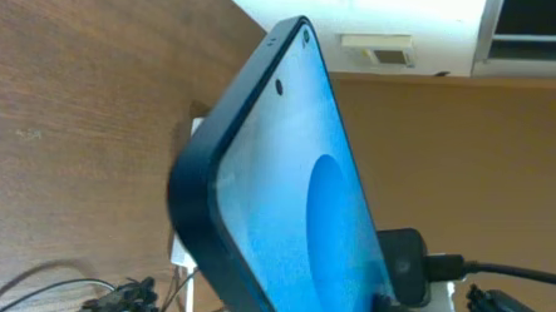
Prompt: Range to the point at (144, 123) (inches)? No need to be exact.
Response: 20 in

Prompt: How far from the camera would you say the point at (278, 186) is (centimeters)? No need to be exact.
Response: 8 cm

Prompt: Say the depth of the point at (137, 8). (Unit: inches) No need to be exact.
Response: 19 in

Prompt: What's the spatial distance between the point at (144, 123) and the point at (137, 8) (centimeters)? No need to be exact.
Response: 13 cm

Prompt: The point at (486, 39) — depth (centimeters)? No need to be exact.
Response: 72 cm

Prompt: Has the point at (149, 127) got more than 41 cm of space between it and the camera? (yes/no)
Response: yes

